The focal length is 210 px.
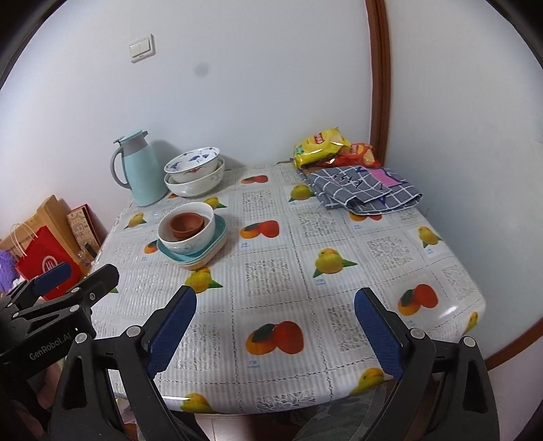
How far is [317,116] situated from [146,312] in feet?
2.481

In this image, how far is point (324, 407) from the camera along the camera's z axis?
0.209 m

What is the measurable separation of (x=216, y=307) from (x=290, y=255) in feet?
0.541

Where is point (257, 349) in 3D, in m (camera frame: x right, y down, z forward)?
(-0.026, 0.167, 0.263)

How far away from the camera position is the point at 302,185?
564 millimetres

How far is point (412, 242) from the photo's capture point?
1.217ft

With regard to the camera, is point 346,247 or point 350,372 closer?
point 350,372

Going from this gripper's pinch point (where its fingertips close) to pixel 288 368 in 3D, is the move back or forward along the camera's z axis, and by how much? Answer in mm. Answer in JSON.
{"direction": "forward", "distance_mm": 108}

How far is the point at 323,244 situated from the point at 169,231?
1.015 feet

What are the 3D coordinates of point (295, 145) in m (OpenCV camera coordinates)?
(0.065, -0.285, 0.654)

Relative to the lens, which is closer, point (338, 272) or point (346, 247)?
point (338, 272)

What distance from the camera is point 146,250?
1.406 ft

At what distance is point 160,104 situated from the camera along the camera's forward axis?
517 millimetres

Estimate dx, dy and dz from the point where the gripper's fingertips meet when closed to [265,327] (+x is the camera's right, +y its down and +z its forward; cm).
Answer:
(-1.6, 10.6, 15.7)

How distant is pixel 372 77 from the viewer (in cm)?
56.0

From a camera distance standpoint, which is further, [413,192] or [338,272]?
[413,192]

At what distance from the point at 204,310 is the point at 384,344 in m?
0.300

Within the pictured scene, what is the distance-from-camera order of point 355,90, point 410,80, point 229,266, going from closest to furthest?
point 229,266 → point 410,80 → point 355,90

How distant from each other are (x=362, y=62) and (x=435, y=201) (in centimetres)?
54.8

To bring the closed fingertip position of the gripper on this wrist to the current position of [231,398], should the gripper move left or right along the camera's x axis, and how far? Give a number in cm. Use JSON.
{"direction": "left", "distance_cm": 5.9}

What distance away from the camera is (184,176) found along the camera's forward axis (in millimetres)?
523

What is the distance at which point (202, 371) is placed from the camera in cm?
23.5

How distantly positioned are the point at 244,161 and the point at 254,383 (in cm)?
67.0

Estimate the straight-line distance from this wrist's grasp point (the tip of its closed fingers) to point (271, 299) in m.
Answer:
0.208

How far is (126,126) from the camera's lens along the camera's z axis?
524 millimetres

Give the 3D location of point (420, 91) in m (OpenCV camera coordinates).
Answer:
(0.442, -0.427, 0.411)

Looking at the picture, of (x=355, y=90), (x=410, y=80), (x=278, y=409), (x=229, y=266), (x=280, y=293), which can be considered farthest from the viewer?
(x=355, y=90)
